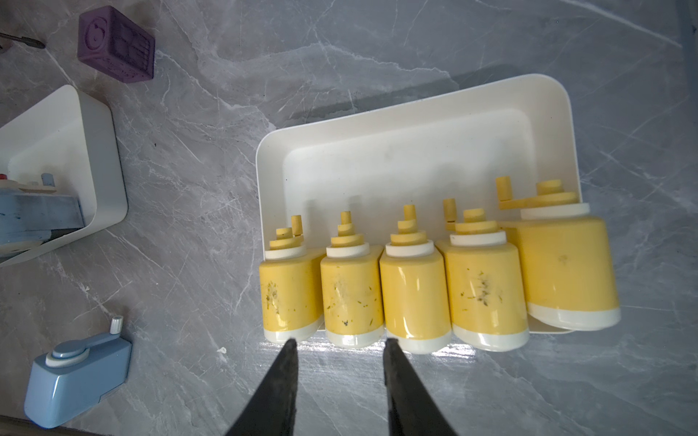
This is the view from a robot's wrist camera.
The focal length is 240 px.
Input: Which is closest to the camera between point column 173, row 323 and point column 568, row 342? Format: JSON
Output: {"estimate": "point column 568, row 342"}
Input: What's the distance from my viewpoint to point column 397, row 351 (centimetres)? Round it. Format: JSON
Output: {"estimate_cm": 8}
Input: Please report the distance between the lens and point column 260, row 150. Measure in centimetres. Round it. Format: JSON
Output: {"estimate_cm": 25}
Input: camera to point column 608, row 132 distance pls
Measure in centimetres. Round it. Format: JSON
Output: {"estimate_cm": 21}
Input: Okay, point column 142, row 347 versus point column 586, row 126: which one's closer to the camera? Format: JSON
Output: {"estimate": "point column 586, row 126"}
